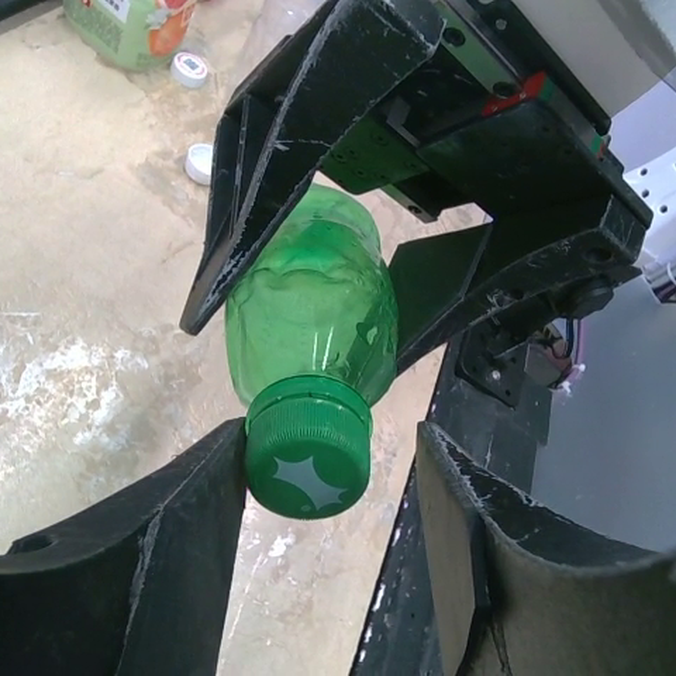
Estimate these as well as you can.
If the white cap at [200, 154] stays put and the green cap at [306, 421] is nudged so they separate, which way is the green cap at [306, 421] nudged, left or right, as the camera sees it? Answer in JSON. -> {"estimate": "right"}
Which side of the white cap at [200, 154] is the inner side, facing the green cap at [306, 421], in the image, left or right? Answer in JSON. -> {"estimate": "right"}
